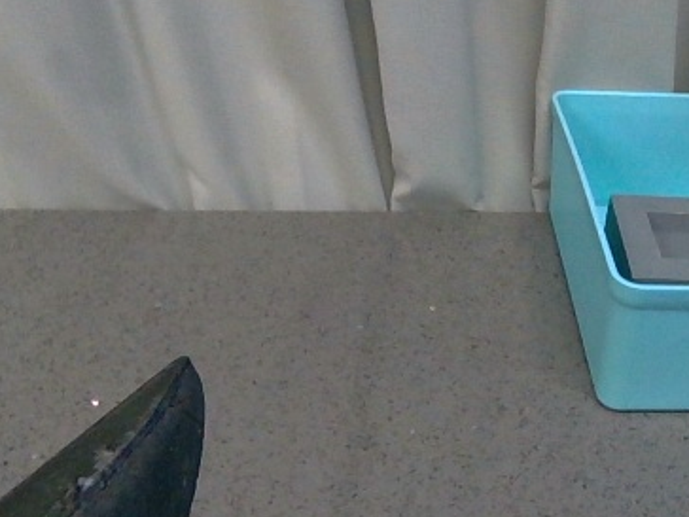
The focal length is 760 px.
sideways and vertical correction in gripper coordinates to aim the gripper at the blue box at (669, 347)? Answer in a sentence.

Go 4.6 inches right and 7.6 inches down.

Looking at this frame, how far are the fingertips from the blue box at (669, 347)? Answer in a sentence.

I'd put it at 13.2 inches.

